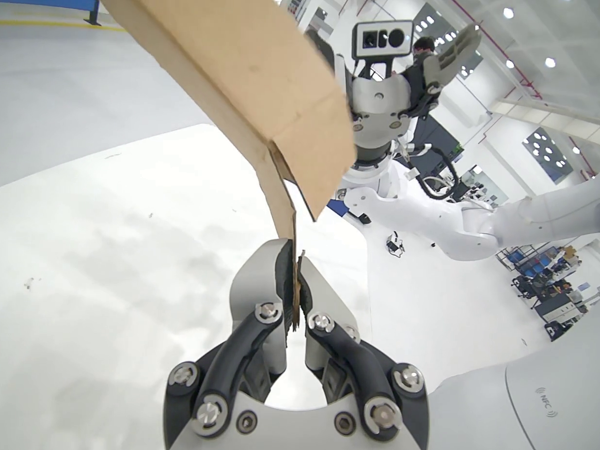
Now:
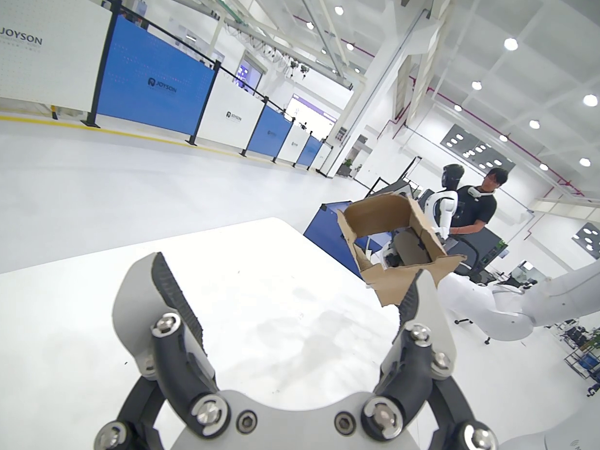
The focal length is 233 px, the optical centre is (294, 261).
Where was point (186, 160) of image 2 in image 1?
[89, 48]
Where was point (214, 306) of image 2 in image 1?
[113, 276]
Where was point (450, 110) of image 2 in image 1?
out of view
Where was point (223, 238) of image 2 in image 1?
[121, 164]
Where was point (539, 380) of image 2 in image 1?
[472, 275]
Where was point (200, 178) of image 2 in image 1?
[109, 71]
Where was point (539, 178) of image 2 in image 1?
[503, 76]
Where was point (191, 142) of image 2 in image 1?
[93, 21]
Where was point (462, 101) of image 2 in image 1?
out of view
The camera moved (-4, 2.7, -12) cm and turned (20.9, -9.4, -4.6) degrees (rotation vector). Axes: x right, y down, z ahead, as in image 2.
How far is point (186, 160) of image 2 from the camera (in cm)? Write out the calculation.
In image 1: (89, 48)
Lens distortion: too large to triangulate
Depth by eye: about 288.6 cm
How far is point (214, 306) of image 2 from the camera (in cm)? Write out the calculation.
In image 1: (113, 276)
Lens distortion: too large to triangulate
Depth by eye: about 40.5 cm
